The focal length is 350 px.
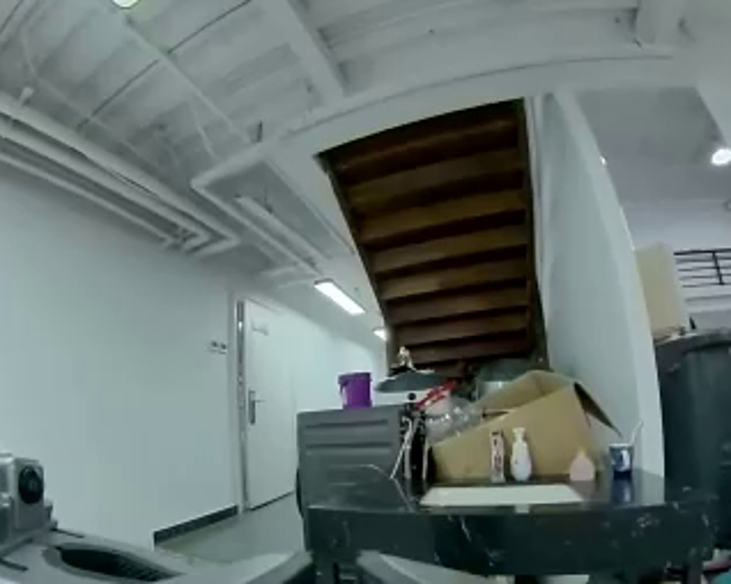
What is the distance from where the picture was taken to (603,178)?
4.937ft

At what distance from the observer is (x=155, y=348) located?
2256mm

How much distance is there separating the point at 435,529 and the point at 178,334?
2449mm

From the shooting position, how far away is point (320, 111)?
1.895m

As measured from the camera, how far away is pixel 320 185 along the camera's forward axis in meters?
2.440

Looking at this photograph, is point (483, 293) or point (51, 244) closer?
point (51, 244)

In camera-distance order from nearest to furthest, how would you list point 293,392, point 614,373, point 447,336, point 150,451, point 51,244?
point 614,373 < point 51,244 < point 150,451 < point 447,336 < point 293,392

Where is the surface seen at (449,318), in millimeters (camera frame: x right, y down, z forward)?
(769, 227, 3164)

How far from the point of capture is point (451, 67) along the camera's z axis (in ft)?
5.468

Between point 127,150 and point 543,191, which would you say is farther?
point 543,191

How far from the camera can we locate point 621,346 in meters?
1.343

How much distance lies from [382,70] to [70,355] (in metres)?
2.426

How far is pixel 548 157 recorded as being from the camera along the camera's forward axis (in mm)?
2160

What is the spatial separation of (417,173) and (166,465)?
2683 mm

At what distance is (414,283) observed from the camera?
2901 millimetres

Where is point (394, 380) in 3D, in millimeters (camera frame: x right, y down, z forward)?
(191, 568, 2203)

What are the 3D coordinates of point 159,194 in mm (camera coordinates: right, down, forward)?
(-1308, -686, 2091)

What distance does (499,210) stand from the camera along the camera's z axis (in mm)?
2383

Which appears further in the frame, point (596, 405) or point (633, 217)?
point (633, 217)

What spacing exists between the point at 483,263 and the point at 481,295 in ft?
1.043

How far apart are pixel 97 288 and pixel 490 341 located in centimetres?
325.1

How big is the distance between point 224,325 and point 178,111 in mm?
1762

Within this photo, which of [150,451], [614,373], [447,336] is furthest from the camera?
[447,336]
